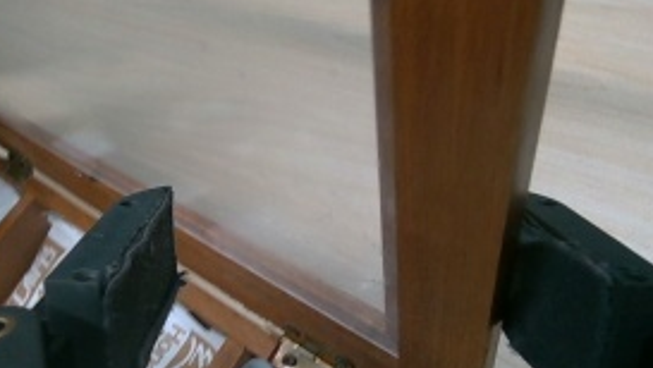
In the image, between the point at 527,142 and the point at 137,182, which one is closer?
the point at 527,142

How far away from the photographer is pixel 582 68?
23.5 centimetres

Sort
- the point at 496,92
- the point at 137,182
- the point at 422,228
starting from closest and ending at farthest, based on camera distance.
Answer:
the point at 496,92 → the point at 422,228 → the point at 137,182

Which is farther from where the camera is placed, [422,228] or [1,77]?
[1,77]

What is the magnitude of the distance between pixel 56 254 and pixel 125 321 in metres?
0.162

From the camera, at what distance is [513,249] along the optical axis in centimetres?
8.0

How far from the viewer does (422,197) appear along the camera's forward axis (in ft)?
0.250

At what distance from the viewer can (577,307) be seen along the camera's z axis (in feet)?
0.245

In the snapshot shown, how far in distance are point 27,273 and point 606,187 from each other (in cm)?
23.4

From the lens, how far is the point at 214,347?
0.165 metres

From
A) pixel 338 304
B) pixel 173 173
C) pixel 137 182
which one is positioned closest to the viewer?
pixel 338 304

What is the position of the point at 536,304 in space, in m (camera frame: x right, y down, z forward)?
(0.032, 0.019, 0.082)

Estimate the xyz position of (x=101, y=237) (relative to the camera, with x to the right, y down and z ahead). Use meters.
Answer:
(-0.035, 0.008, 0.077)

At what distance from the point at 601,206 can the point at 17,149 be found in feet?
0.809

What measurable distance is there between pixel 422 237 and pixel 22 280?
194 millimetres

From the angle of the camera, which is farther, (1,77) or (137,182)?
(1,77)

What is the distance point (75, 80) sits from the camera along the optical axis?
0.161m

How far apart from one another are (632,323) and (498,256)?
18 mm

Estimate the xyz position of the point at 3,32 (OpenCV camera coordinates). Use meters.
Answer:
(-0.114, -0.054, 0.173)

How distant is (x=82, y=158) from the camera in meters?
0.199

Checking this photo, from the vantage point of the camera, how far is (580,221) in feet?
0.279

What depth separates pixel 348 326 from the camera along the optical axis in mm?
137
